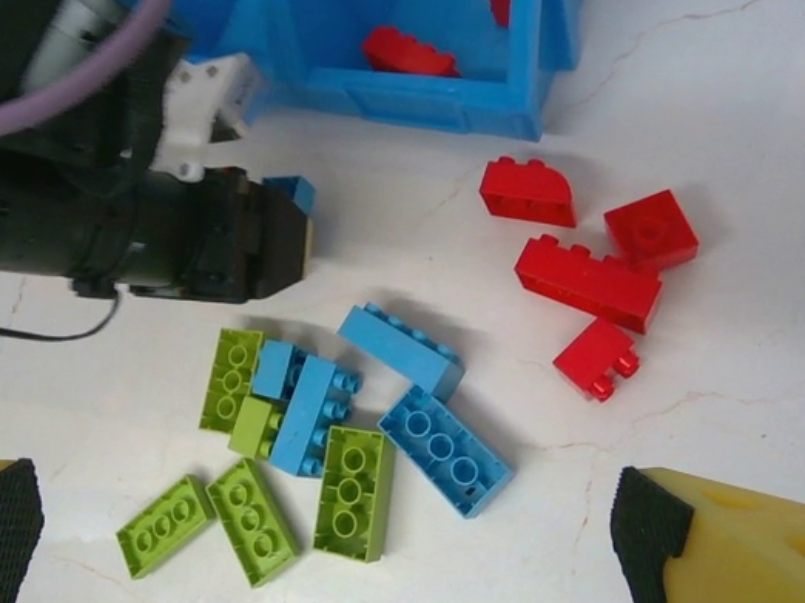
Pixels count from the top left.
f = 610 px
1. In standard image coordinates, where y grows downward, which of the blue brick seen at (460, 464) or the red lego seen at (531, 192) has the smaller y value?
the red lego
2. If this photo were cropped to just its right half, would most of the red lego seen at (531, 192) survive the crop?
yes
